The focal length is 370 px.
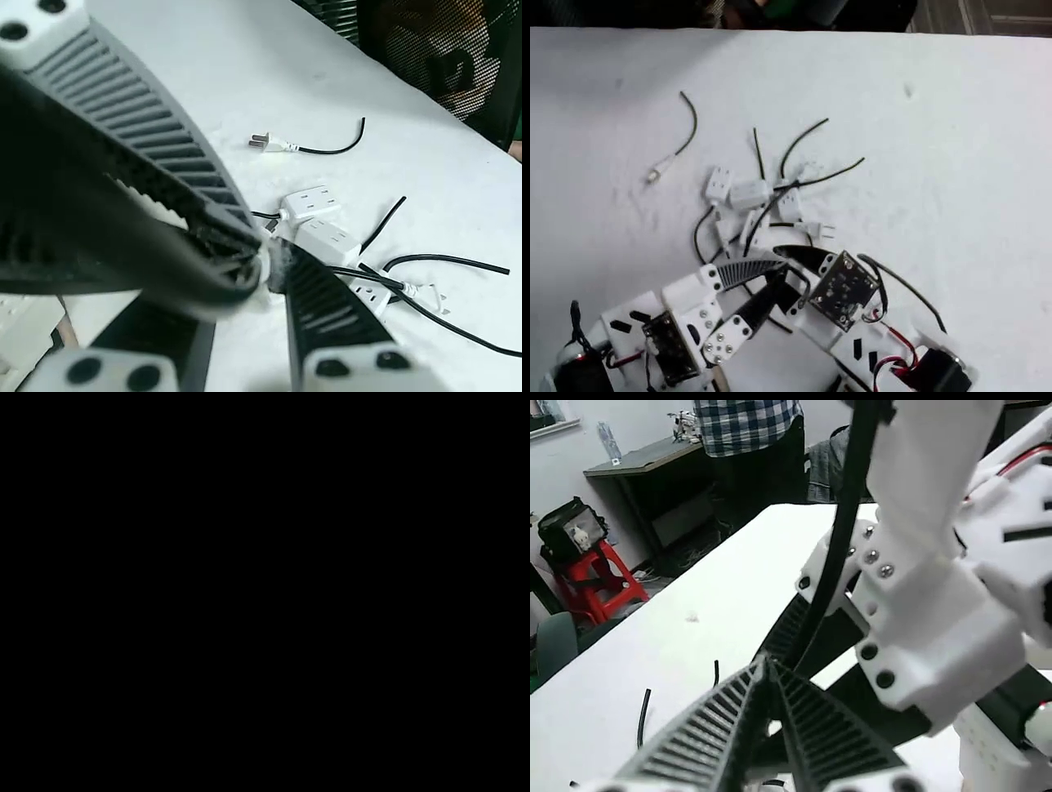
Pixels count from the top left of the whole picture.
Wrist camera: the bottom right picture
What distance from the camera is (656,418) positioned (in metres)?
1.982

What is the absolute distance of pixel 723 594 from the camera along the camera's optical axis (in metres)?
0.478

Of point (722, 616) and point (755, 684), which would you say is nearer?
point (755, 684)

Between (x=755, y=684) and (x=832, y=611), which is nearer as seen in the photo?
(x=755, y=684)

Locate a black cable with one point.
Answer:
[843, 522]

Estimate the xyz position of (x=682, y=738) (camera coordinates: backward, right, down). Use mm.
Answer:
(-86, -23, 34)

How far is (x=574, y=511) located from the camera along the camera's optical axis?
147.9 centimetres

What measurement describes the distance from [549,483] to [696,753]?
192.8cm

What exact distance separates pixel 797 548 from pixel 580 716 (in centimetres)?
32.7

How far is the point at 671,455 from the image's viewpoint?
5.339 feet

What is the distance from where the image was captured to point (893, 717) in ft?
0.346

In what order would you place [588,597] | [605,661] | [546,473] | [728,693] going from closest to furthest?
[728,693], [605,661], [588,597], [546,473]

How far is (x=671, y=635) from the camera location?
0.437 meters

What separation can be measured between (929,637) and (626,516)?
208.4cm

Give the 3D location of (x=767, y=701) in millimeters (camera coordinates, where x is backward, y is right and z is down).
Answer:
(-110, -5, 33)

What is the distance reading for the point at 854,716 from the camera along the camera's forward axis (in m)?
0.092

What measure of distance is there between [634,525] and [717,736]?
2.104 metres

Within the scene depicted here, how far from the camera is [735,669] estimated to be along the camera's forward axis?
1.225 ft
